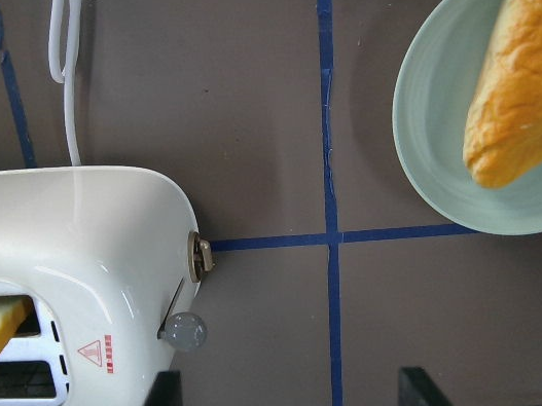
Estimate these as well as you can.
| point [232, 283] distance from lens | 41.8 centimeters |
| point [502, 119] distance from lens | 32.6 centimeters |
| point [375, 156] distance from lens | 38.0 centimeters |
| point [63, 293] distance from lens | 24.1 centimeters |
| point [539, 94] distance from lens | 31.6 centimeters |
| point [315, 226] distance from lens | 40.0 centimeters |
